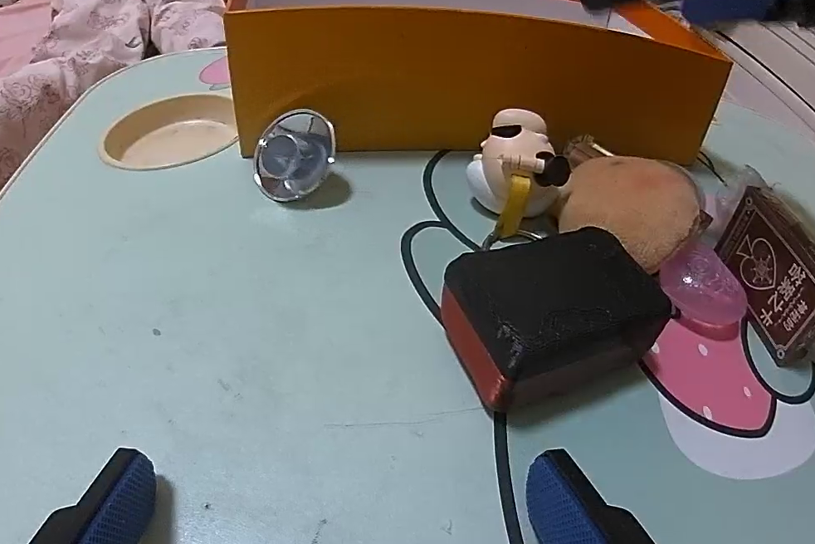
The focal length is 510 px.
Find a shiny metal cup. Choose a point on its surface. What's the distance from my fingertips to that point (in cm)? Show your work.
Where the fingertips would meet: at (336, 451), depth: about 13.1 cm
Shiny metal cup: at (295, 164), depth: about 17.5 cm
Forward = object depth - fingertip depth = 17.5 - 13.1 = 4.4 cm
Right of the fingertips: about -1.4 cm
Down from the fingertips: about -8.9 cm
Straight-line distance = sqrt(forward^2 + right^2 + down^2) = sqrt(4.4^2 + (-1.4)^2 + (-8.9)^2) = 10.0 cm
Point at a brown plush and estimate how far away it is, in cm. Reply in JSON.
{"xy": [632, 209], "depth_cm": 14.7}
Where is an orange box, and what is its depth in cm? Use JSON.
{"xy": [473, 85], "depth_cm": 18.1}
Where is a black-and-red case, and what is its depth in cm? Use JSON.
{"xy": [548, 309], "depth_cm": 11.8}
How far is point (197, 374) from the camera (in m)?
0.140
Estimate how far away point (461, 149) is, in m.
0.212
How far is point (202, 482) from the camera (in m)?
0.119
